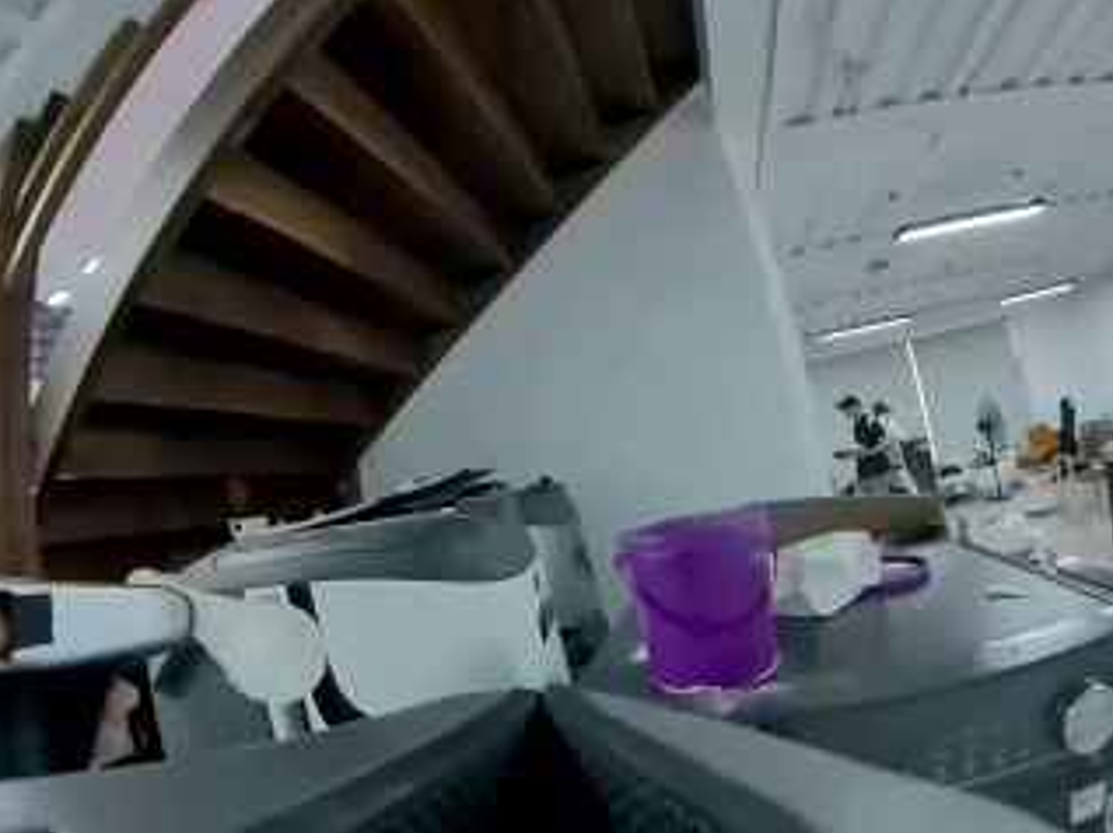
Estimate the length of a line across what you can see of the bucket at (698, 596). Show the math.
True size ≈ 14.3 cm
Opposite edges: (634, 614), (773, 594)
Size in the image = √((773 - 634)² + (614 - 594)²) = 140 px
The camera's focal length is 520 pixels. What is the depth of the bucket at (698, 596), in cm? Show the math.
Depth = focal length · true size / size in the image = 520 · 14.3 / 140 = 53.1 cm
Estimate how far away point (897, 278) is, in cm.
394.3
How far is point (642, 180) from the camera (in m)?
1.899
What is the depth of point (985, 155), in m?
2.587
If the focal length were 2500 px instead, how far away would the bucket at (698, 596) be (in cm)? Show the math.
Depth = focal length · true size / size in the image = 2500 · 14.3 / 140 = 255.4 cm
